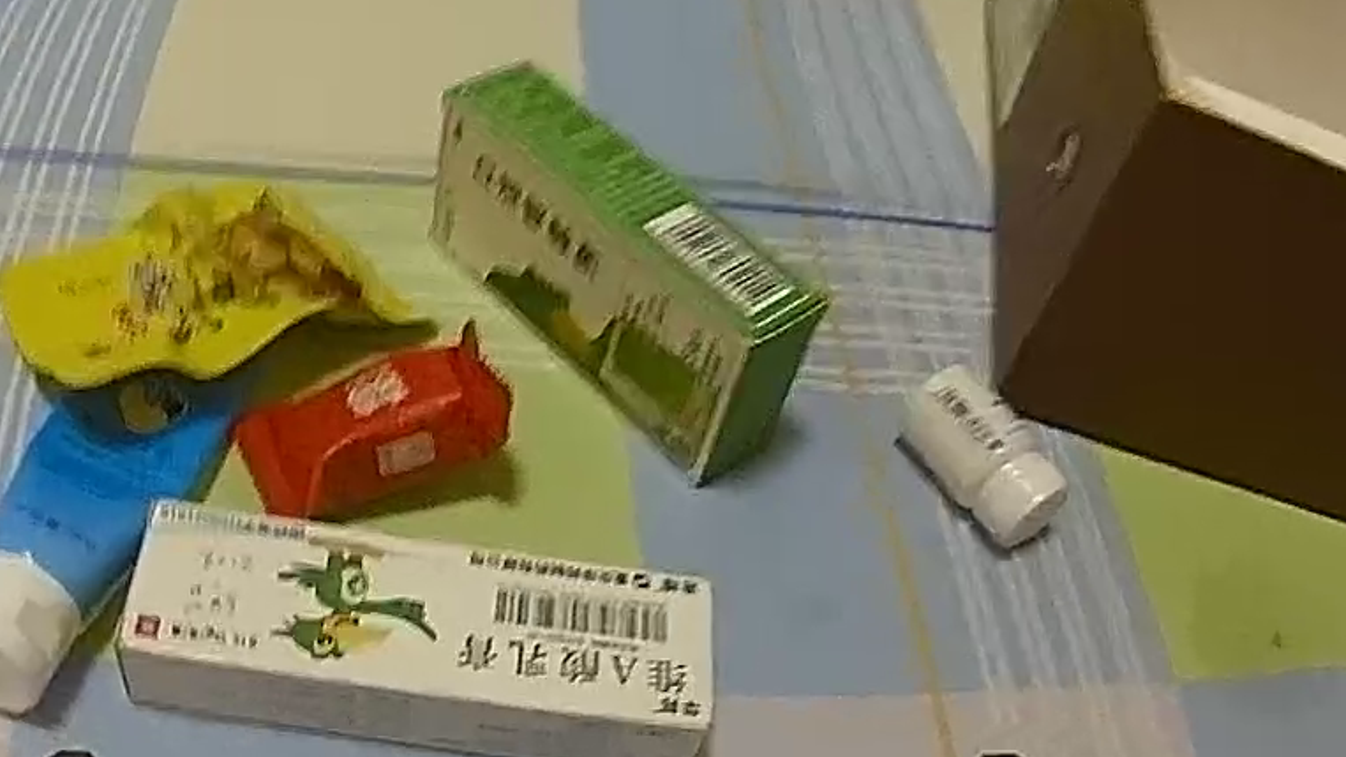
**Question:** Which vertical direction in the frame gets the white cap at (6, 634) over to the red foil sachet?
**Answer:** up

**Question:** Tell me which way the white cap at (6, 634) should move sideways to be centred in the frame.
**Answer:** right

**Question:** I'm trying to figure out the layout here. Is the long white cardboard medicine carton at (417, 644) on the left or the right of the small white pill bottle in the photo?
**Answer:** left

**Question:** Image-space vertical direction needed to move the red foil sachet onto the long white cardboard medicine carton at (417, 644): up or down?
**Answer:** down

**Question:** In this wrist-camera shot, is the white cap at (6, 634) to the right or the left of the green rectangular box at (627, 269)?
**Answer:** left

